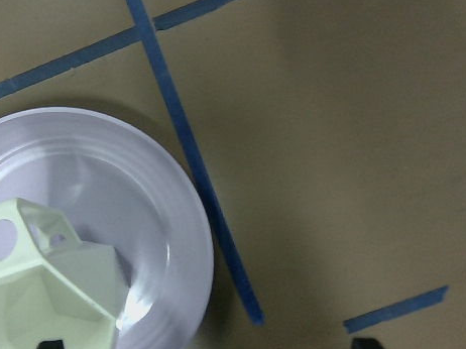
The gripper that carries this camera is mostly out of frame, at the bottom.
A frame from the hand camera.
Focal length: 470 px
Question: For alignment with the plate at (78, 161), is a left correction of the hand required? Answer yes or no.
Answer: Yes.

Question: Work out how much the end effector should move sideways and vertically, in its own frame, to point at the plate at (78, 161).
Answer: 0.078 m left; 0.050 m up.

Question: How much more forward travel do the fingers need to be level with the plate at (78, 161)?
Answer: 0.166 m.

